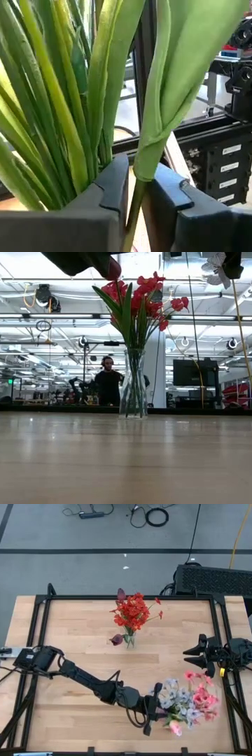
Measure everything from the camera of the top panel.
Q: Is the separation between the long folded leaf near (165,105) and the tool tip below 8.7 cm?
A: Yes
